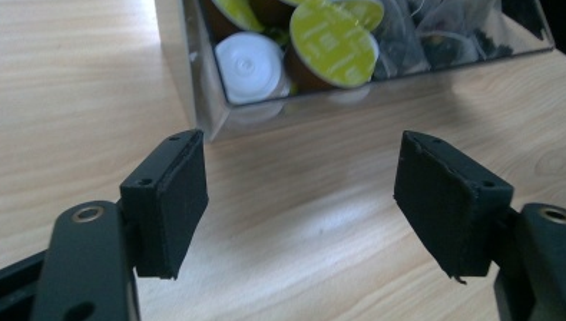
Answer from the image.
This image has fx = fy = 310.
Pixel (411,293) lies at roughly 18.4 cm from the camera.
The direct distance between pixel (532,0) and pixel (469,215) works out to 26.6 cm.
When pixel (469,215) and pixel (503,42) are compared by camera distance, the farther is pixel (503,42).
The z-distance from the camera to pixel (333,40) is 16.2 cm.
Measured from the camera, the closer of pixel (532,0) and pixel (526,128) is pixel (532,0).
